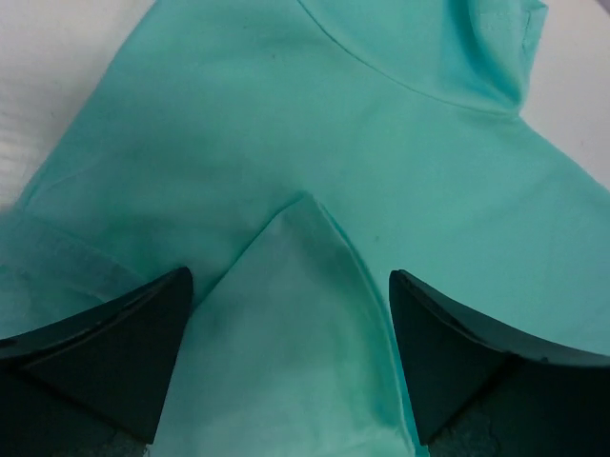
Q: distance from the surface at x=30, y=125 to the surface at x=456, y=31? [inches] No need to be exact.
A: 8 in
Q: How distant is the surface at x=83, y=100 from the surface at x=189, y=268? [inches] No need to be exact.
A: 3 in
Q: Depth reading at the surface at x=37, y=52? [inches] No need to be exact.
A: 5 in
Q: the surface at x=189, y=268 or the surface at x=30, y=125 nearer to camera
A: The surface at x=30, y=125
